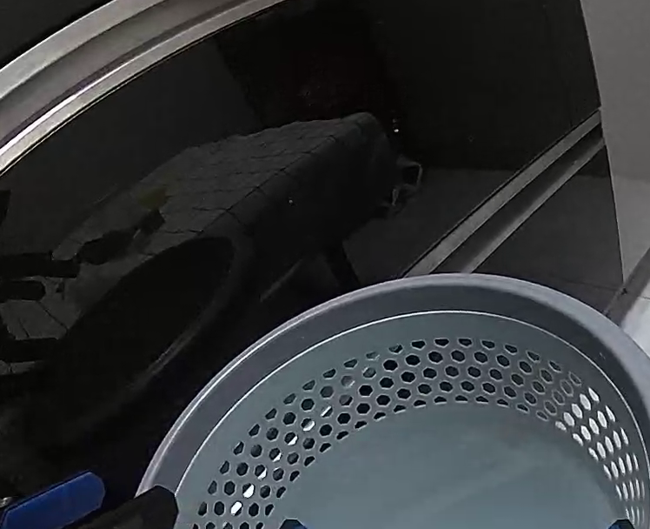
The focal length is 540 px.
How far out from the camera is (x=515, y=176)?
0.521 m

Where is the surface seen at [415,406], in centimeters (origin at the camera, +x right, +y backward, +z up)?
(5.9, -33.4, -9.2)

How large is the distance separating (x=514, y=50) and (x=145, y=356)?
0.430 metres

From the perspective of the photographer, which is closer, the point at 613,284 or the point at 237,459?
the point at 237,459

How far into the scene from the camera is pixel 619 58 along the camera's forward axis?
61.7cm

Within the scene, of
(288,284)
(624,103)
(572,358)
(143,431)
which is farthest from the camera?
(624,103)

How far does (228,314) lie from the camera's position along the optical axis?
1.205 ft

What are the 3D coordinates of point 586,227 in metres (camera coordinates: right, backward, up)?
(0.331, -0.632, 0.061)

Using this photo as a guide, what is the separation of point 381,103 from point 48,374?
0.989 ft

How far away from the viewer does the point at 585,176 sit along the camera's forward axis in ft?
1.995

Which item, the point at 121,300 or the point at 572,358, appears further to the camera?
the point at 121,300

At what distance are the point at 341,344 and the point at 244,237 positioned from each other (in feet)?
0.338

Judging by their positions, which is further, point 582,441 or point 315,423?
point 315,423

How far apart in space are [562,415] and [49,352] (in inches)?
12.05

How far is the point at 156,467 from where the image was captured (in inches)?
10.46

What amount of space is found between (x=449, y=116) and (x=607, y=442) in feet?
1.044

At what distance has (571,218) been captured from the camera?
1.983ft

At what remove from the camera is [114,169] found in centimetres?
29.9

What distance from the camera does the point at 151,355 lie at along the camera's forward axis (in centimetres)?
33.9

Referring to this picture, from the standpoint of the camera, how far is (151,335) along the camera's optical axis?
13.25 inches

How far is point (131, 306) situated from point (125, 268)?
2.5cm

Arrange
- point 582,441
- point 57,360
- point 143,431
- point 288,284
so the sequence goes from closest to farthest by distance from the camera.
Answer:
point 582,441 < point 57,360 < point 143,431 < point 288,284

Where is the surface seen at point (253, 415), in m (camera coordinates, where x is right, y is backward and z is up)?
(-0.045, -0.312, -0.088)
